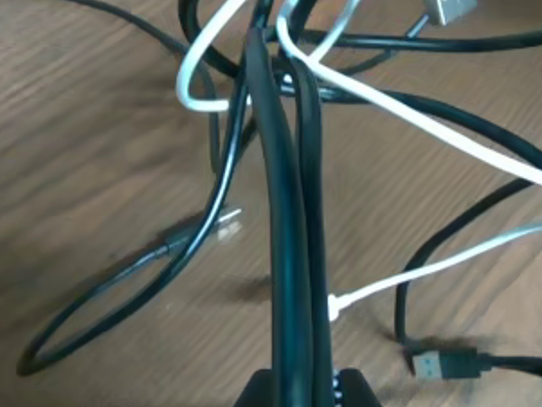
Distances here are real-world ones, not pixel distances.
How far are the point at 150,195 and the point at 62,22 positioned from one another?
0.121 meters

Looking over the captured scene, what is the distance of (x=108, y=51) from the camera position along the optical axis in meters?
0.330

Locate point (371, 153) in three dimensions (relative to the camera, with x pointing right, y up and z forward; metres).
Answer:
(0.056, 0.028, 0.323)

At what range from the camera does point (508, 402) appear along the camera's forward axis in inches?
10.67

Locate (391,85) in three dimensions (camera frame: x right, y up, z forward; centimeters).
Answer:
(7.3, 7.1, 34.6)

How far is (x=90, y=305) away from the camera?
0.877ft

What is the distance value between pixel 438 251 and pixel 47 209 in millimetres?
195

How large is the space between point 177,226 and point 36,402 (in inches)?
3.81

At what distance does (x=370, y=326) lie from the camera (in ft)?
0.917

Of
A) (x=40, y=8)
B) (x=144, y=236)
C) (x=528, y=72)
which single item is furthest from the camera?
(x=528, y=72)

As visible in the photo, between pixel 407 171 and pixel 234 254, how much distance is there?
108 millimetres

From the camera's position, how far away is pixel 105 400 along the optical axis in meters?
0.251

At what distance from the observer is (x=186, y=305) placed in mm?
273

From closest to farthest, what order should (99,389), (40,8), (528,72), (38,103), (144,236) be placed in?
(99,389)
(144,236)
(38,103)
(40,8)
(528,72)

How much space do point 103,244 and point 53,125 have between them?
0.235 ft

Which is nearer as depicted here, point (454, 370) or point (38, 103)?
point (454, 370)

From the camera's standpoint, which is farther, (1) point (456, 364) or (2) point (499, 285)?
(2) point (499, 285)

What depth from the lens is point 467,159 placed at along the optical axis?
33.0cm

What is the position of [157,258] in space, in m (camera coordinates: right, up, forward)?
(-0.053, -0.026, 0.280)

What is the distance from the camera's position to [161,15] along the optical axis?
0.346 metres

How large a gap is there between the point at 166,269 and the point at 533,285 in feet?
0.617

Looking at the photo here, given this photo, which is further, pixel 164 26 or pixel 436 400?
pixel 164 26

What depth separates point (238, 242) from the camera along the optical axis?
290 millimetres
